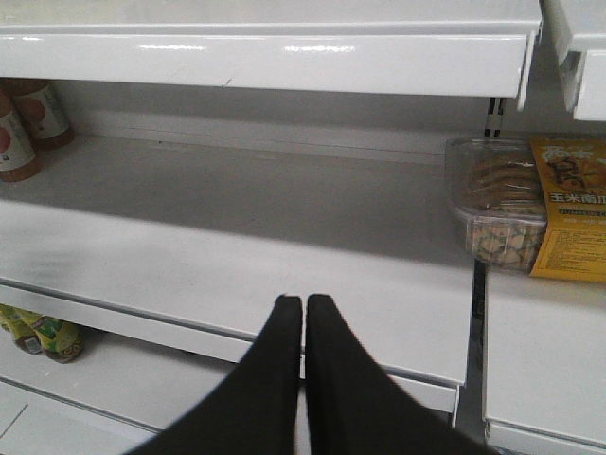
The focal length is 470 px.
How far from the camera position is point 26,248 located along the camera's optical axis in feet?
2.047

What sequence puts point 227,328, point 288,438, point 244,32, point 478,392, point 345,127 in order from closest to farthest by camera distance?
1. point 288,438
2. point 244,32
3. point 478,392
4. point 227,328
5. point 345,127

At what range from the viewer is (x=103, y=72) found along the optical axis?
0.309m

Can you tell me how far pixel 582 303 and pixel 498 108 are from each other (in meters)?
0.263

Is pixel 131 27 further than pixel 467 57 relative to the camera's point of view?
Yes

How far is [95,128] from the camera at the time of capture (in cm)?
86.9

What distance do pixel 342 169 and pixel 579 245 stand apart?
1.113 ft

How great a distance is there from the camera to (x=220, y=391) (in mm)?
75

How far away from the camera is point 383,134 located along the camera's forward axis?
26.51 inches

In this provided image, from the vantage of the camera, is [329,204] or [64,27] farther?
[329,204]

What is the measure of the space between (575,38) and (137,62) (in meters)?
0.242

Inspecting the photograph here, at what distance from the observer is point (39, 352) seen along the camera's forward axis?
31.43 inches

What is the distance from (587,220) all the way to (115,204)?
1.952 feet

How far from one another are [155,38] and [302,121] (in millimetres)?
429

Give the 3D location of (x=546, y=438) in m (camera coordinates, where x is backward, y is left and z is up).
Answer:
(-0.363, -0.182, -0.173)

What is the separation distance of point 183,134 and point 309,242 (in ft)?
1.188

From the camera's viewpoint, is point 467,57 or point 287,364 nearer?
point 287,364

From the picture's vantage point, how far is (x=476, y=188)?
1.578ft

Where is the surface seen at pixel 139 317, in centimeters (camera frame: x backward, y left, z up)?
(-50.8, 18.4, -11.3)

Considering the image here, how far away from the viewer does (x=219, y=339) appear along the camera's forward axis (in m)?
0.474

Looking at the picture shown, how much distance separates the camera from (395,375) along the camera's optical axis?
1.379 ft

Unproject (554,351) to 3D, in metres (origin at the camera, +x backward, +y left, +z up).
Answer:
(-0.418, -0.216, -0.122)

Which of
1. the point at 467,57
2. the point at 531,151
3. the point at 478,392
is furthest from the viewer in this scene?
the point at 531,151
